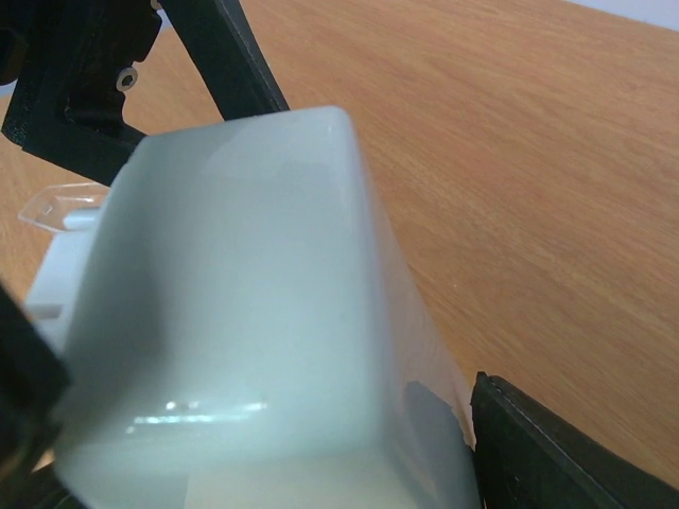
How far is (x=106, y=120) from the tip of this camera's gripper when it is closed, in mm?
91

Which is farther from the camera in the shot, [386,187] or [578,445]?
[386,187]

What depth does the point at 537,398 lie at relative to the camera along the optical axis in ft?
0.691

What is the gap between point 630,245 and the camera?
259 millimetres

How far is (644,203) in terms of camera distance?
0.277 meters

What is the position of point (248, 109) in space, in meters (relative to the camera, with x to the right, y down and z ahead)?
(-0.016, -0.026, 0.076)

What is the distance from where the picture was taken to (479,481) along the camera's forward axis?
0.091m

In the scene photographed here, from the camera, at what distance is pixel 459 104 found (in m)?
0.370

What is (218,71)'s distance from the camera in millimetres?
77

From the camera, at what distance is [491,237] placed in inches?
10.88

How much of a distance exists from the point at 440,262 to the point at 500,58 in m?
0.259

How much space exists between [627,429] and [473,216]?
150 mm

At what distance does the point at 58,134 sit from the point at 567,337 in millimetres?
244

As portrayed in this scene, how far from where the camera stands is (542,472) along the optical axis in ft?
0.211

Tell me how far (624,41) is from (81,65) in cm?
48.3

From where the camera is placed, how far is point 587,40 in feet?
1.338

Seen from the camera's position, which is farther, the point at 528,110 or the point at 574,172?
the point at 528,110

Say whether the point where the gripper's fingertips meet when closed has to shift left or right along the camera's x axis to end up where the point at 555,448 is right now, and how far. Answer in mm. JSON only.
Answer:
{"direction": "right", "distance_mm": 32}

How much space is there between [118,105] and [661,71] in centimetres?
44.4

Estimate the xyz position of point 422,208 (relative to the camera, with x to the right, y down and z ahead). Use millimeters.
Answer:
(62, -31, 299)

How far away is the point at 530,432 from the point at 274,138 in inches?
2.53

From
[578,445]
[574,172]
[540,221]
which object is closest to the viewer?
[578,445]

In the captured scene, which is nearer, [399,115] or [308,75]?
[399,115]

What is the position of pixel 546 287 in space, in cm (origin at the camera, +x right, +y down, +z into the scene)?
(12.6, 2.2, 24.8)

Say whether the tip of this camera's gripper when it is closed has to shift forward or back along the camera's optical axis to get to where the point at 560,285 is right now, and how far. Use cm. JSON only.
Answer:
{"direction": "forward", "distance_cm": 15.3}

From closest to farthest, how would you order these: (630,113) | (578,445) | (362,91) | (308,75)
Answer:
(578,445), (630,113), (362,91), (308,75)

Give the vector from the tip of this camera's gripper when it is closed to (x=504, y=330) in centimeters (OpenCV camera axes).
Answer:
(9.4, 1.1, 14.0)
